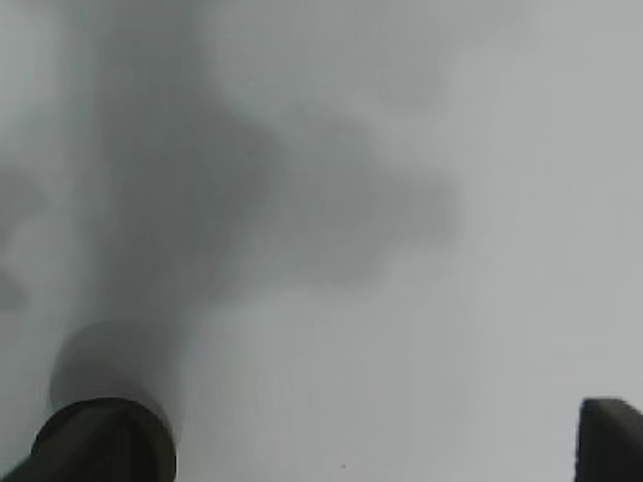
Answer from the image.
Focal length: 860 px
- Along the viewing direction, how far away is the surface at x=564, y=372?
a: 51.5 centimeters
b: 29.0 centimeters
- b
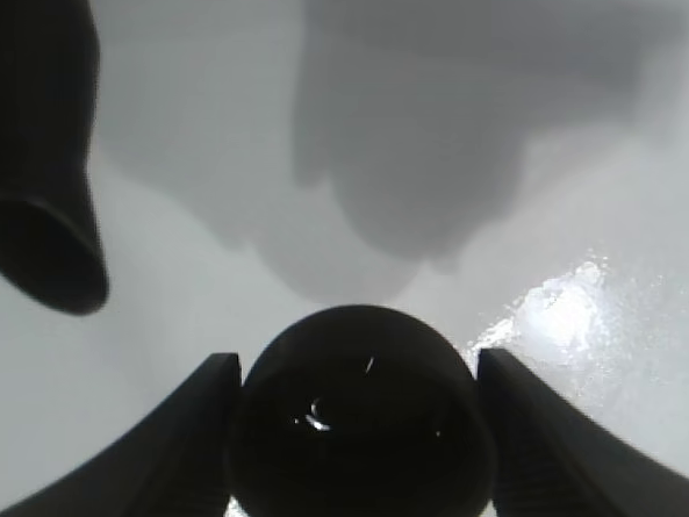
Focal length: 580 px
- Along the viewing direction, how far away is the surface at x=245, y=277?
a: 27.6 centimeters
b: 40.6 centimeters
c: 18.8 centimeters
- c
